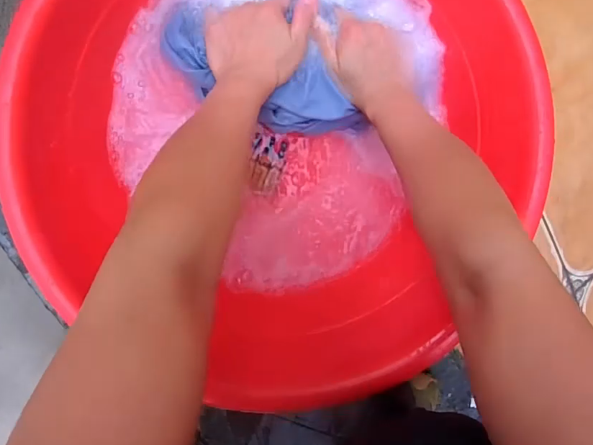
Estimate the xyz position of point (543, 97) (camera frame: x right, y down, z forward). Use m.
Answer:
(0.226, -0.108, 0.342)

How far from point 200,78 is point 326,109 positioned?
0.129 meters

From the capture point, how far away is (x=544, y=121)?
347 mm

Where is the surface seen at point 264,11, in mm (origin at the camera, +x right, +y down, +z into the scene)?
(-28, -197, 379)

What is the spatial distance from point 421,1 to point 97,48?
1.070 ft

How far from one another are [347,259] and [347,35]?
0.246 m

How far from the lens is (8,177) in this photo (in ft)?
0.993

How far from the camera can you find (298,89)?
1.354 ft

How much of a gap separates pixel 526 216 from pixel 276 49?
0.915ft

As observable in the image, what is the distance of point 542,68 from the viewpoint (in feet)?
1.104

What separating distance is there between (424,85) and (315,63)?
0.435 feet

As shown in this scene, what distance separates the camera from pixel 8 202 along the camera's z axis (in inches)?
12.11

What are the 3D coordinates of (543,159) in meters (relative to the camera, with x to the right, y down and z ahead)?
(0.227, -0.054, 0.355)

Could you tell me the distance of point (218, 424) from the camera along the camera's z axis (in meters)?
0.576

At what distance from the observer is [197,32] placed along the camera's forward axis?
40.5 centimetres

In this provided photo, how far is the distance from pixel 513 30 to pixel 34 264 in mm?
470

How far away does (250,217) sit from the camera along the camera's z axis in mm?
486

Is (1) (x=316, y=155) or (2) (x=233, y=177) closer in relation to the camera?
(2) (x=233, y=177)

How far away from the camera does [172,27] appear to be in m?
0.404
